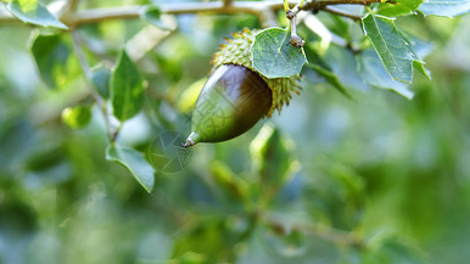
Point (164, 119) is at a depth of 0.288 meters.
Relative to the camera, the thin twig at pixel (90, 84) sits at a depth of 0.253 meters.
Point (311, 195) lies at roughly 0.328 meters from the camera.
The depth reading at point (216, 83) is 0.208 meters.
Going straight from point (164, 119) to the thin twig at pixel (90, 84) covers 0.040 meters.
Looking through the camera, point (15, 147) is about 0.316 meters away.
